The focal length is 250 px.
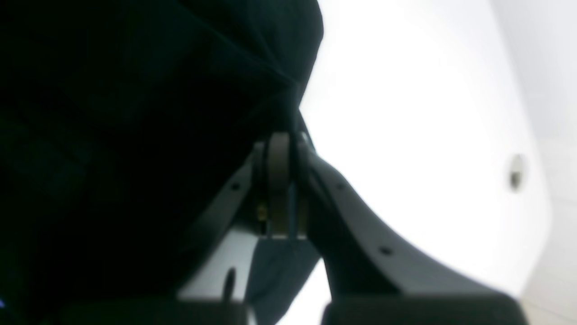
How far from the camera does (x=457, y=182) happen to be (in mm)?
325

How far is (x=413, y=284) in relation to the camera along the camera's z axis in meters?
0.047

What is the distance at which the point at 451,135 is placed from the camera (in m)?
0.308
